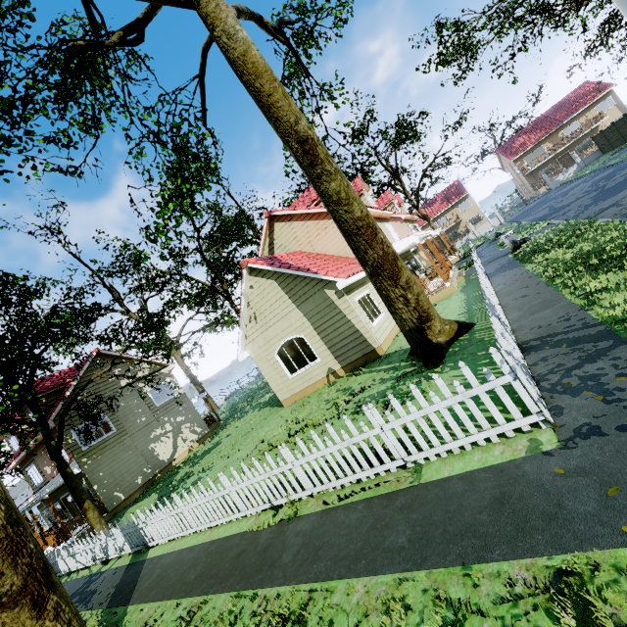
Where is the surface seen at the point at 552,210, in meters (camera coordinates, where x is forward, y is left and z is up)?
(22.30, -16.97, 7.35)

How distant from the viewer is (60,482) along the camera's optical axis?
1681 cm

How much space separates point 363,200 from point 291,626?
21.5 m

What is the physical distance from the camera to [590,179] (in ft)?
80.5

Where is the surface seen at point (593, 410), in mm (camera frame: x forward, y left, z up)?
(3623, -3232, -1127)

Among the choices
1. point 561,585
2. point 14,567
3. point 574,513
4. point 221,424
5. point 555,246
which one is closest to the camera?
point 561,585

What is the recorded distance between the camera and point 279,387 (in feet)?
49.7

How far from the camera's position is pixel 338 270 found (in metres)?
12.9

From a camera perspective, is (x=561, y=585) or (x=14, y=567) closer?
(x=561, y=585)

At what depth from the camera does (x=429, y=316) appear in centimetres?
851

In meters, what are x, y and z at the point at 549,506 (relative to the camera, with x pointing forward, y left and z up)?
(2.94, -2.21, -1.81)

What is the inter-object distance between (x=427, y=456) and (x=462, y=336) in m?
4.93

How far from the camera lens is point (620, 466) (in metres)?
2.87

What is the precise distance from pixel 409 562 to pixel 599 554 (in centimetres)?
168

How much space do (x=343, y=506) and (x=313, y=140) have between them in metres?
8.29

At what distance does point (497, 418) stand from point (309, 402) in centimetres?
926

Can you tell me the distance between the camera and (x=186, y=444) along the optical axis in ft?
74.6

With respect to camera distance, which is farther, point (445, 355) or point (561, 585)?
point (445, 355)

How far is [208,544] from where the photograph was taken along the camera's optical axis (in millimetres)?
6746

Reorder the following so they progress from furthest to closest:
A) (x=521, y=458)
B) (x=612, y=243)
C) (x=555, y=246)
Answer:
(x=555, y=246) > (x=612, y=243) > (x=521, y=458)

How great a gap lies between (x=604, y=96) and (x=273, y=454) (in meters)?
62.1

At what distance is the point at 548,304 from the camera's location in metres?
7.12

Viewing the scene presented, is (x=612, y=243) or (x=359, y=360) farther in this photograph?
(x=359, y=360)
